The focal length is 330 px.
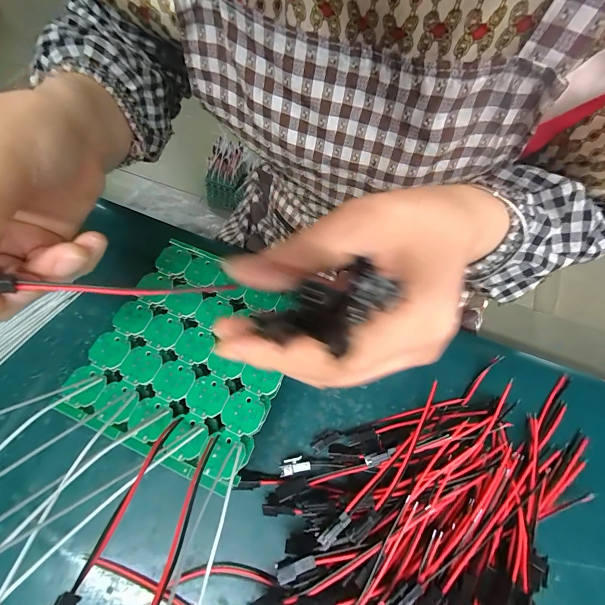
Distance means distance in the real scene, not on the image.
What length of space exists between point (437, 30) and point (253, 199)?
0.930 ft

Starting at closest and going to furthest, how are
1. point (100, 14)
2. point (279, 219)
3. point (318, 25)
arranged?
point (318, 25) < point (100, 14) < point (279, 219)

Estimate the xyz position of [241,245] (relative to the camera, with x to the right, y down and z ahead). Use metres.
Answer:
(-0.075, -0.070, 0.401)

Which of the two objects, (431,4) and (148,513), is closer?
(431,4)

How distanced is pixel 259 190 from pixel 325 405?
0.307 meters

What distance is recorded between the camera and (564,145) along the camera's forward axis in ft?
0.679

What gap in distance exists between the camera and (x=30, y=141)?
0.140 m

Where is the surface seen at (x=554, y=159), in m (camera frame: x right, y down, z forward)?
(0.169, -0.096, 0.220)

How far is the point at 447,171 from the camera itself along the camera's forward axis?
0.225m

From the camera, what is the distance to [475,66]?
6.62 inches

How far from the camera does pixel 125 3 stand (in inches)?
8.65

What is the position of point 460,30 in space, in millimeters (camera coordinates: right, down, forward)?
(79, -137, 164)

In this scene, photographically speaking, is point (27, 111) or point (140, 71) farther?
point (140, 71)

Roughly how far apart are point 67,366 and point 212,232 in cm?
94.8

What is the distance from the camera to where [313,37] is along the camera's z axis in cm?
19.0

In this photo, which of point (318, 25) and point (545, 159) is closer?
point (318, 25)

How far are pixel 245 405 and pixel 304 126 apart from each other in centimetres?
18.8

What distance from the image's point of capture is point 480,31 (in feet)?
0.528

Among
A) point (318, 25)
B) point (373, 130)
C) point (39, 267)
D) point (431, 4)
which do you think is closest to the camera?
point (39, 267)

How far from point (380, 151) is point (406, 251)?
0.119 metres

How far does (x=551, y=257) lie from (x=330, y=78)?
0.188 m

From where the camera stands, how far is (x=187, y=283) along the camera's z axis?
0.692 ft

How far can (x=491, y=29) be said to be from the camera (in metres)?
0.161
